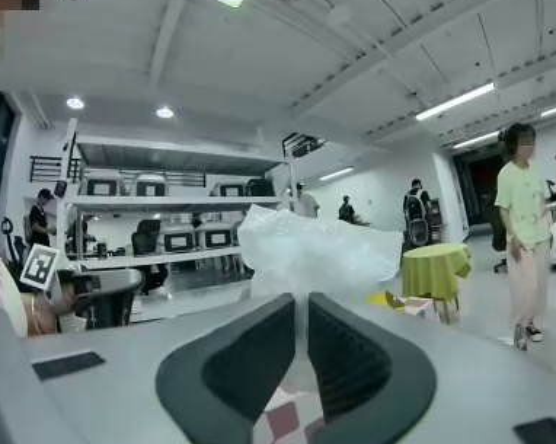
Input: What's the spatial distance between the surface at <277, 104> and the surface at <419, 31>?
[a] 2.13m
[b] 1.16m
Output: a
Input: What's the spatial distance between the surface at <269, 63> and the surface at <139, 309>?
[a] 2.65m
[b] 0.55m
[c] 1.21m
Output: a
Input: What's the spatial distance between the surface at <364, 105> and the surface at <304, 35>?
[a] 0.88m
[b] 1.87m
Output: b
Input: Quick one: the surface at <364, 105> nearer the lens than the surface at <304, 35>?
[a] No
[b] Yes
Output: a
Input: In this picture, how far from the camera is the surface at <269, 63>?
[a] 2.09m
[b] 0.73m
[c] 0.43m
[d] 1.23m
Output: a
